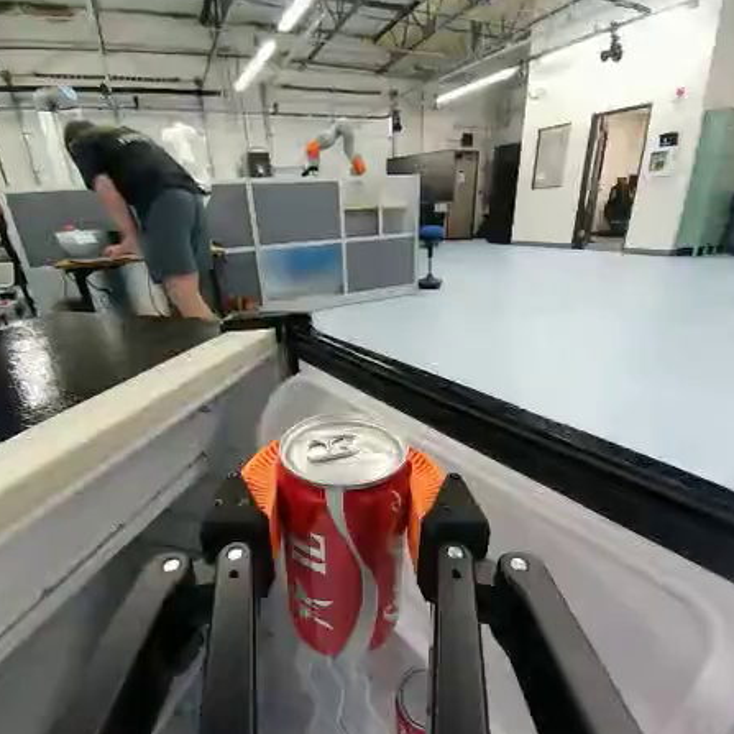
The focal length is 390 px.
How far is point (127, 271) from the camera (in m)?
3.214
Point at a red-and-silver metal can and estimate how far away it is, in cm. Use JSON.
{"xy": [342, 463], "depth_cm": 16.4}
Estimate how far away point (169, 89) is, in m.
6.751
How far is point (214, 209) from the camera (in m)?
3.285
